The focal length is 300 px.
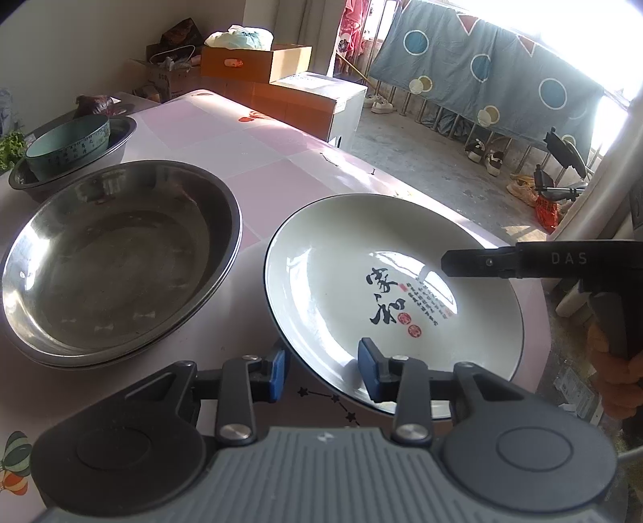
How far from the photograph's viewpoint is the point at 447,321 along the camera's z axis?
0.621 feet

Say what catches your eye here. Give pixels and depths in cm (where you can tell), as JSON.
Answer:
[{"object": "white plate", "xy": [394, 289], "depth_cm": 20.1}, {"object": "teal bowl", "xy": [68, 143]}, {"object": "pink table", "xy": [257, 137], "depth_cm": 35.4}, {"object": "stacked steel basins", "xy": [117, 258], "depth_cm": 18.8}]

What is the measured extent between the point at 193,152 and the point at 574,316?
1401 mm

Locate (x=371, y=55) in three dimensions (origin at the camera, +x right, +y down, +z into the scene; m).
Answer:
(0.408, -1.893, 2.054)

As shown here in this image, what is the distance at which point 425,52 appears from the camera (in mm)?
1707

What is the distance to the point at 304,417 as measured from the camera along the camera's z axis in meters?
0.15

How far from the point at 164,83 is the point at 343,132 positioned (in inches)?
42.04

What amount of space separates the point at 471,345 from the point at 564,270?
7.8 cm

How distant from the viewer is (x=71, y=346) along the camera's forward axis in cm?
13.3

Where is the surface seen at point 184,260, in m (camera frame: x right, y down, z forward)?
(-0.100, -0.011, 0.199)

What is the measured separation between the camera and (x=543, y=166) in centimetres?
160.1

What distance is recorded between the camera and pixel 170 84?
118.8cm

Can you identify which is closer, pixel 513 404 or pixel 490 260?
pixel 513 404

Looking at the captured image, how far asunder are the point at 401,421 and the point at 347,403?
0.10 meters

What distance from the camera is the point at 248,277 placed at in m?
0.20

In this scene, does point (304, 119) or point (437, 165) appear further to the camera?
point (437, 165)

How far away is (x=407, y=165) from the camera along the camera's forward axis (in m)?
1.50

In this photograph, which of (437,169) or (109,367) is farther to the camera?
(437,169)
